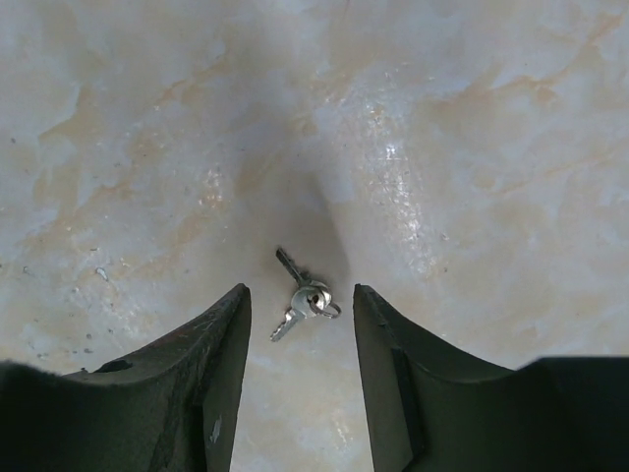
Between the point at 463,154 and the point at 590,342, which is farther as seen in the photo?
the point at 590,342

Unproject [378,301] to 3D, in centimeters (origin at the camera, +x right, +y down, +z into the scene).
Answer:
(2.0, 1.9, 12.1)

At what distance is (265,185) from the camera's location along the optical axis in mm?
153

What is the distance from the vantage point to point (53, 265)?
6.24 inches

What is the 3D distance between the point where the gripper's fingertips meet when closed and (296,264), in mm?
18

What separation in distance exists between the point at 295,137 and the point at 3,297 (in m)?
0.14

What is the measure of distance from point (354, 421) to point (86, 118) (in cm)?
17.7

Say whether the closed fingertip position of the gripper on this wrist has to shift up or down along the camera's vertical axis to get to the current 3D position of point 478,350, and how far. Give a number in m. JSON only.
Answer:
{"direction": "down", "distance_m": 0.032}

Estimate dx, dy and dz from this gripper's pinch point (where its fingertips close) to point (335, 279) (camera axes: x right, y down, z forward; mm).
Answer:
(13, -3, 17)

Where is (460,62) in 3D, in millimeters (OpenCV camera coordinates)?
(54, -66, 142)

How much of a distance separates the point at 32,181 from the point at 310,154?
0.355 feet

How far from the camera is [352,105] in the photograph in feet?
0.48

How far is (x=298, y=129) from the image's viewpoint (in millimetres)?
147

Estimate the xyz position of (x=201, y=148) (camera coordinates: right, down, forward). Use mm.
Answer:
(-43, -35, 147)

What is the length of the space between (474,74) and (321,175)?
6.9 cm

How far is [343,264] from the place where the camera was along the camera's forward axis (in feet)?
0.54

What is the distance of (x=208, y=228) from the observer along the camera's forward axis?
0.515 ft

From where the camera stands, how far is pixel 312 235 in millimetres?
160

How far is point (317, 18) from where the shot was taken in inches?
5.34

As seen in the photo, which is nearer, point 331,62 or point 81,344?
point 331,62

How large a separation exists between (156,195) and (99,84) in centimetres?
4.4

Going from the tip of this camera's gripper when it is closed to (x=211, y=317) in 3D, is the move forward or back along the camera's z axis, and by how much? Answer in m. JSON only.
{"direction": "back", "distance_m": 0.042}

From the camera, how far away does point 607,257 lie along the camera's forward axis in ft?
0.55

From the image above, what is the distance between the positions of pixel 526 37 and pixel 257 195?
11.7 centimetres

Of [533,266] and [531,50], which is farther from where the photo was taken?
[533,266]
